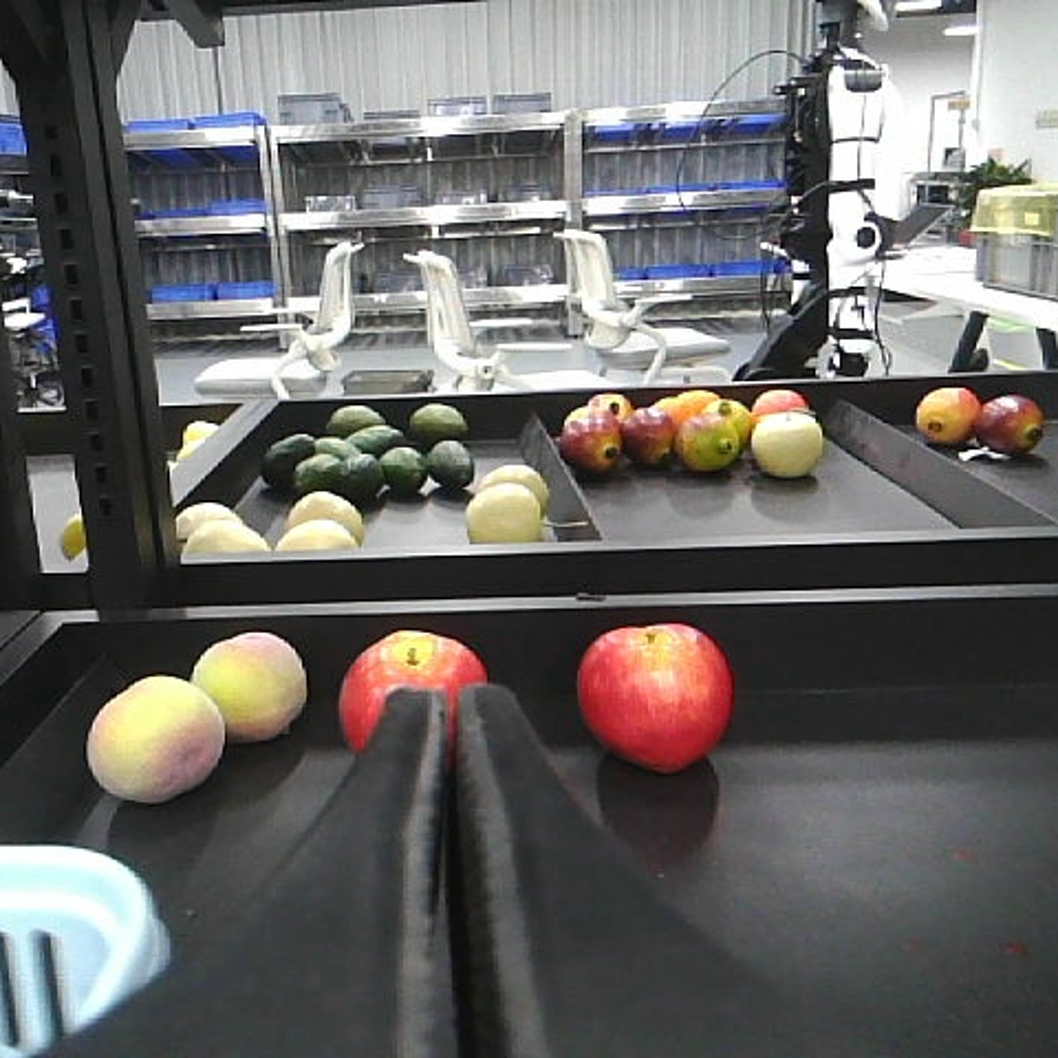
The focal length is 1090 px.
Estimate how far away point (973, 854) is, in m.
0.60
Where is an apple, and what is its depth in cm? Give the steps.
Position in the image: (655, 682)
Edge pixels: (578, 698), (732, 698)
Apparent size = 732 - 578 = 154 px
Physical size ≈ 9.7 cm
Depth = focal length · physical size / apparent size = 1090 · 9.7 / 154 = 68.7 cm
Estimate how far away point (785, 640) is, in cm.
79.6
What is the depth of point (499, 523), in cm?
104.0
